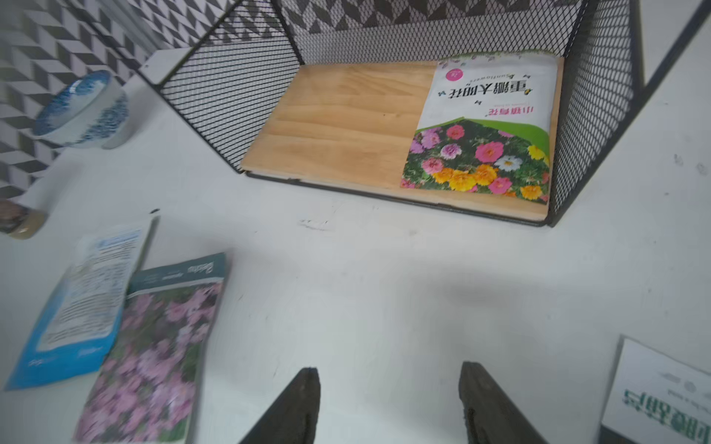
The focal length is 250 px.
Q1. How much farther away does the surface at (512, 54) sit than the surface at (395, 286)? Roughly is fine.
A1. 5cm

Q2. Quick one: depth of the surface at (597, 253)? Roughly is fine.
A2. 16cm

Q3. Is it more than 27cm from the camera to the surface at (494, 161)?
A3. No

Q4. How far is the surface at (154, 174) from where the picture was taken? Roughly is fine.
A4. 30cm

Q5. Not the pixel distance, the real one: how far is the surface at (512, 54) from the surface at (597, 253)? Roughly is fine.
A5. 18cm

Q6. The surface at (269, 79) is how far from the camera? Roughly is fine.
A6. 32cm

